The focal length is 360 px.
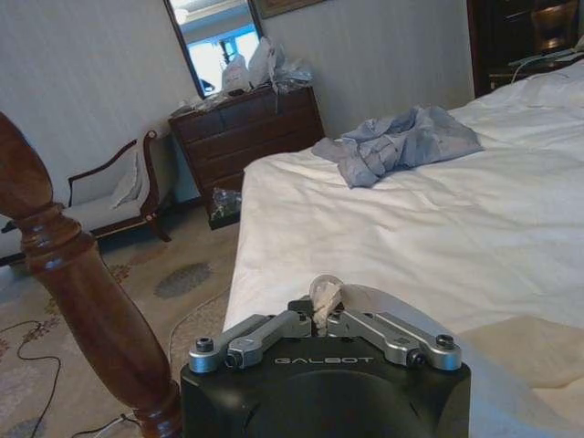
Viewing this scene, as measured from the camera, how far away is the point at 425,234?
637 millimetres

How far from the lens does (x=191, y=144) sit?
2.893 m

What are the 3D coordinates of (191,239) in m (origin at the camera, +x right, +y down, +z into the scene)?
(-0.804, 0.123, 2.806)

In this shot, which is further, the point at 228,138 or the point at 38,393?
the point at 228,138

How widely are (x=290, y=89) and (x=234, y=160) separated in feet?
2.349

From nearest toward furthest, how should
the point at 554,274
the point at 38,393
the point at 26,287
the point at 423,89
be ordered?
the point at 554,274
the point at 38,393
the point at 26,287
the point at 423,89

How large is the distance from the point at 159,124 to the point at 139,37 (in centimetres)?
92.1

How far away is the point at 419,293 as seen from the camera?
52.1cm

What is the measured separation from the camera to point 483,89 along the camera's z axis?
131.14 inches

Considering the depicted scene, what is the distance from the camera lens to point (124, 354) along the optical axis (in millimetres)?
531

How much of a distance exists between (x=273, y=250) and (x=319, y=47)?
293.2cm

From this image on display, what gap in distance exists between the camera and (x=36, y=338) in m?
2.058

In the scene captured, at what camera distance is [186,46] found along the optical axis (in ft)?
9.906

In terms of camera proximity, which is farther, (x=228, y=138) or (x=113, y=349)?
(x=228, y=138)

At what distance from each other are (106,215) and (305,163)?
206.5 centimetres

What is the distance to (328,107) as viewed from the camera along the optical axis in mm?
3382

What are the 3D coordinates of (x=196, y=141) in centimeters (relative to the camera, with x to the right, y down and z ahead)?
(-78.5, -65.8, 288.8)

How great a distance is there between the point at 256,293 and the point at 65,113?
11.028 feet

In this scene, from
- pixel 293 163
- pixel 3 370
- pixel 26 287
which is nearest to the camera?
pixel 293 163

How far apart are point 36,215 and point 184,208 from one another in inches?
126.12

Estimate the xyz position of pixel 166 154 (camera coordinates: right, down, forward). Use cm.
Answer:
(-107.1, -57.9, 300.9)

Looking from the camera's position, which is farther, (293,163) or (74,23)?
(74,23)

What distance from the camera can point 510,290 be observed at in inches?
18.66
